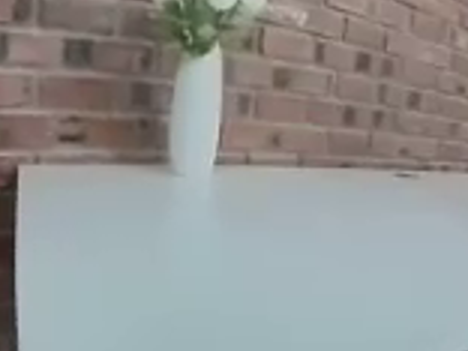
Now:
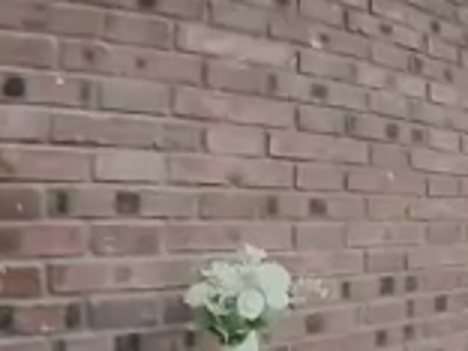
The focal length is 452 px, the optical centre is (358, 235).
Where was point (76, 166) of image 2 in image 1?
out of view
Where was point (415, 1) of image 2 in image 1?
out of view
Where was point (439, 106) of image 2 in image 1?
out of view
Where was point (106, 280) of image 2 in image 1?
out of view
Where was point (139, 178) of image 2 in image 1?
out of view
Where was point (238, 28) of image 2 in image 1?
out of view
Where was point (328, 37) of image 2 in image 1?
out of view
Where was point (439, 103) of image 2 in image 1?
out of view
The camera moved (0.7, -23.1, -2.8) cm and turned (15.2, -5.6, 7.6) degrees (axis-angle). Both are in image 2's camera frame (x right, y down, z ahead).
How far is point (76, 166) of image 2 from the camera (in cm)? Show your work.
Match in image 1: out of view, so can't triangulate
Estimated depth: about 62.9 cm
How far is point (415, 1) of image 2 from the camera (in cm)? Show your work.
Match in image 1: out of view, so can't triangulate
Estimated depth: about 104.4 cm
